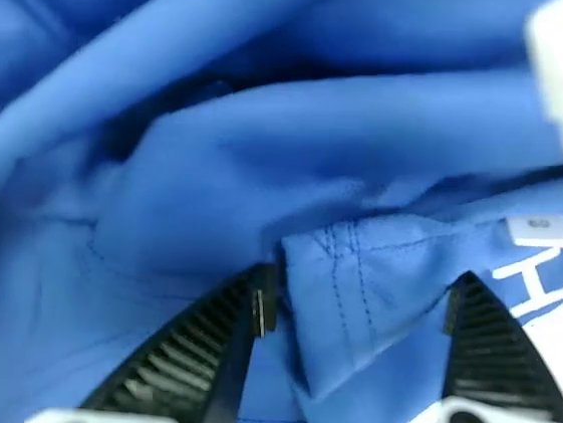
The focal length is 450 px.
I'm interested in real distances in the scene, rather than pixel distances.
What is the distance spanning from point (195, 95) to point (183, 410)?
7.5 cm

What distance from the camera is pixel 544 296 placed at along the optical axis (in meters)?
0.137

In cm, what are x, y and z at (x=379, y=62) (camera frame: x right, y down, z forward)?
(2.4, -3.6, 11.0)

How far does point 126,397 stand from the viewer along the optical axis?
3.28 inches

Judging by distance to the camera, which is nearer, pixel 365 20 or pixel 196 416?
pixel 196 416

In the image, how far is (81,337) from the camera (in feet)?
0.455

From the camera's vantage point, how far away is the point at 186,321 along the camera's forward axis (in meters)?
0.104

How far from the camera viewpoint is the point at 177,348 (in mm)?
96

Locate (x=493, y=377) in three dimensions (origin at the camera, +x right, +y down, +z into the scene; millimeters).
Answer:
(41, 32, 86)

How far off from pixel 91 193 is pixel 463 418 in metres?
0.105

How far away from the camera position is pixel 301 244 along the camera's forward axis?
0.127 metres

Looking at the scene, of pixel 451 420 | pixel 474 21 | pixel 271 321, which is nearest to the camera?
pixel 451 420

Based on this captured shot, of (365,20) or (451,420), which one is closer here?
(451,420)

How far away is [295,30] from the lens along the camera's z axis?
0.344ft

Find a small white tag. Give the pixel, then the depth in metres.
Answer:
(543, 232), 0.124 metres

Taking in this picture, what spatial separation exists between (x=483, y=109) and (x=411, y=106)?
0.017 m

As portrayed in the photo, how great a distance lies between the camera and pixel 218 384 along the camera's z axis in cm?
8.7
